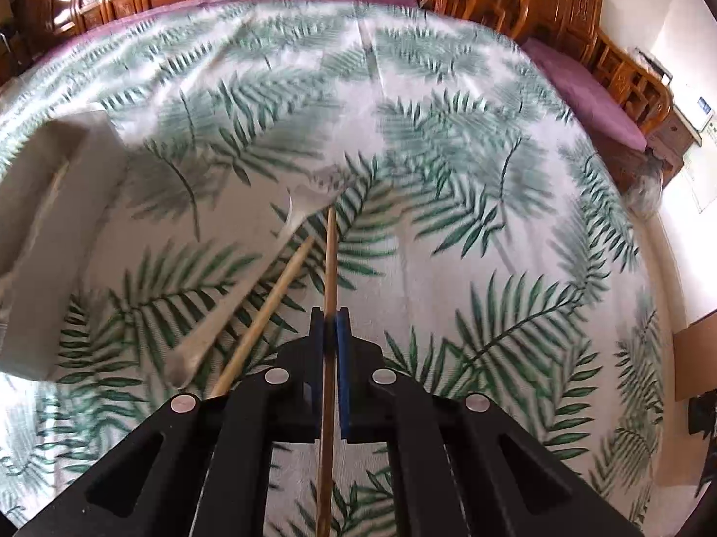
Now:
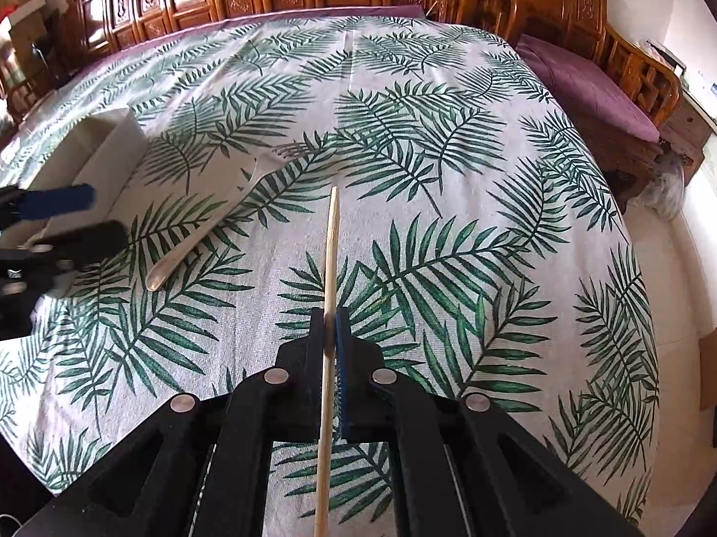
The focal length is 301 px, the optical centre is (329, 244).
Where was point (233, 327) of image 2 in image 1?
hidden
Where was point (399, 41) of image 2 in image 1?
[419, 37]
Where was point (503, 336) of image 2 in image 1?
[567, 394]
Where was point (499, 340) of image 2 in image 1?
[564, 399]
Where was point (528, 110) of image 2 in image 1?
[560, 133]
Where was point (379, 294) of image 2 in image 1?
[468, 373]
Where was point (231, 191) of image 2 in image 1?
[263, 238]
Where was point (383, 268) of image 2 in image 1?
[469, 342]
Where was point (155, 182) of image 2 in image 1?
[148, 216]
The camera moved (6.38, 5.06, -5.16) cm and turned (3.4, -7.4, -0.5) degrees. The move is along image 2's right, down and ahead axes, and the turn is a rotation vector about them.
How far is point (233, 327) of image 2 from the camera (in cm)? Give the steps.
In image 1: hidden, so can't triangulate
Depth by eye ≈ 17.2 cm
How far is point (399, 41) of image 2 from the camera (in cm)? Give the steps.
In image 1: (419, 37)
Lens distortion: too large to triangulate
Depth by eye ≈ 39.1 cm
